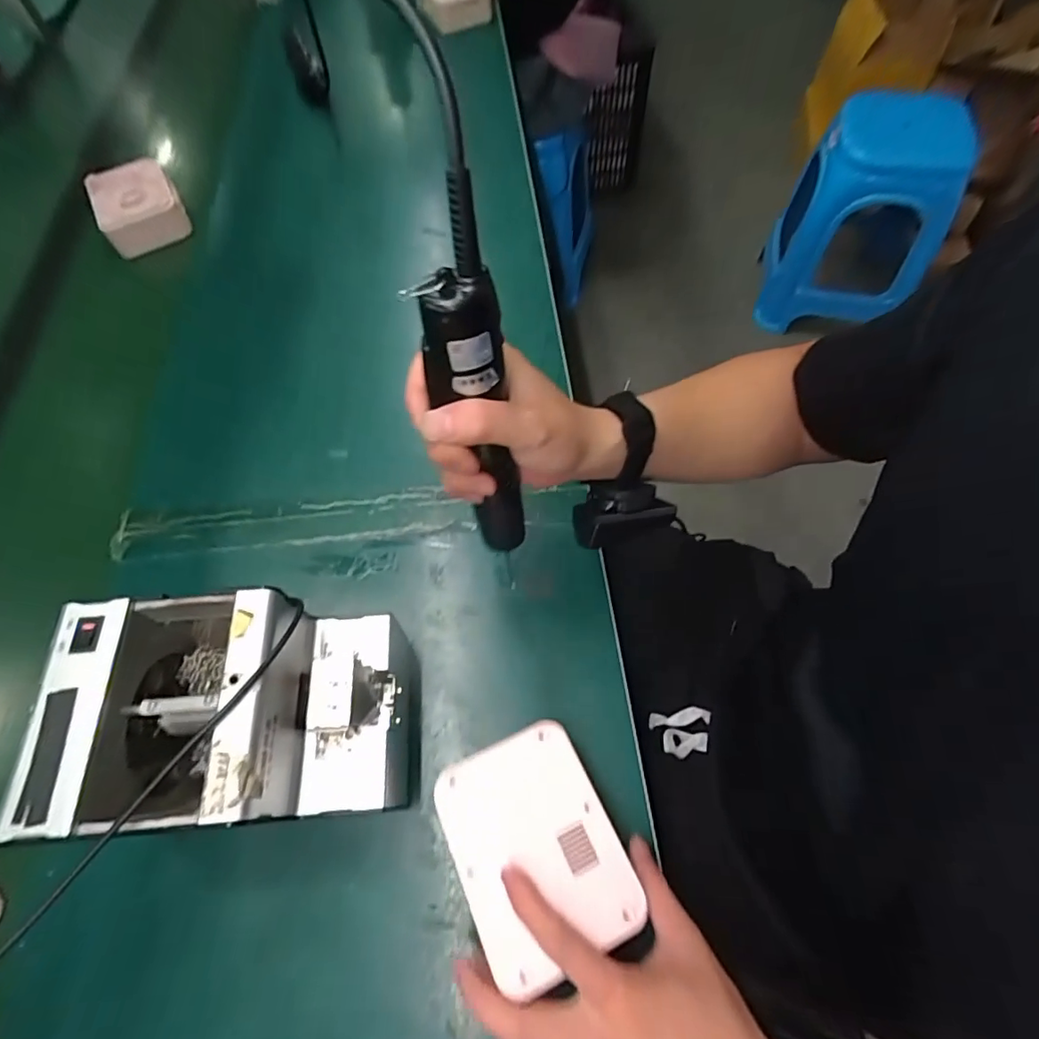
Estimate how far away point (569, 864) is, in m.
0.329
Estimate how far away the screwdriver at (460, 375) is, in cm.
30.5
